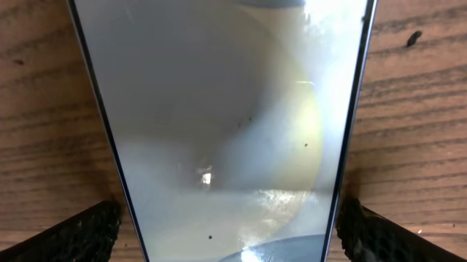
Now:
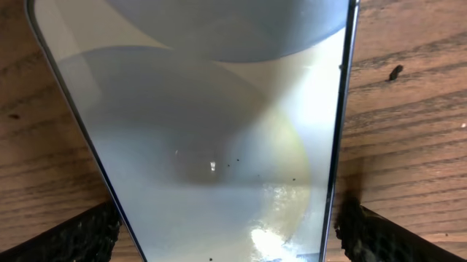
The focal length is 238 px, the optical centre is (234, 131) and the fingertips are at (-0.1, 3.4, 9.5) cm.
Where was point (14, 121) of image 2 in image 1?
[18, 66]
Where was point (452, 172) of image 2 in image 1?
[463, 152]
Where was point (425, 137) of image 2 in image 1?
[438, 113]
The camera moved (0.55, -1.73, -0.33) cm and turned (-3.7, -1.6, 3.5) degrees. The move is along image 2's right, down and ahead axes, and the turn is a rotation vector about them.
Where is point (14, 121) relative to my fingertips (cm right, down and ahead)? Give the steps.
In image 1: (18, 66)
Lens distortion: small
With the camera's turn undone = (18, 66) rotated by (3.7, 1.6, -3.5) degrees = (22, 64)
Parallax in y = 64 − 121 = -57 px
Pixels from centre = 64 − 131 = -67 px
Depth = (focal length × move down − pixels from centre × move ahead) ÷ parallax = (238 × (-1.73) − (-67) × (-0.33)) ÷ (-57) = (-411.74 − 22.11) ÷ (-57) = -433.85 ÷ (-57) = 7.6 cm
Right of the camera = (x − centre x) × depth ÷ focal length = (14 − 234) × 7.6 ÷ 238 = -7.0 cm
Down from the camera = (y − centre y) × depth ÷ focal length = (121 − 131) × 7.6 ÷ 238 = -0.3 cm
From the fingertips = (right, down, depth) − fingertips = (-7.0, -0.3, 7.6) − (-0.1, 3.4, 9.5) = (-6.9, -3.7, -1.9) cm
Between the fingers? no
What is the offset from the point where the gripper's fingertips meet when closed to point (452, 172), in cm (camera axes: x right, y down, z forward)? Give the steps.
In image 1: (463, 152)
Lens distortion: small
With the camera's turn undone = (463, 152) rotated by (3.7, 1.6, -3.5) degrees = (476, 122)
Parallax in y = 122 − 172 = -50 px
Pixels from centre = 122 − 131 = -9 px
Depth = (focal length × move down − pixels from centre × move ahead) ÷ parallax = (238 × (-1.73) − (-9) × (-0.33)) ÷ (-50) = (-411.74 − 2.97) ÷ (-50) = -414.71 ÷ (-50) = 8.3 cm
Right of the camera = (x − centre x) × depth ÷ focal length = (452 − 234) × 8.3 ÷ 238 = 7.6 cm
Down from the camera = (y − centre y) × depth ÷ focal length = (172 − 131) × 8.3 ÷ 238 = 1.4 cm
From the fingertips = (right, down, depth) − fingertips = (7.6, 1.4, 8.3) − (-0.1, 3.4, 9.5) = (7.7, -2.0, -1.2) cm
Between the fingers? no
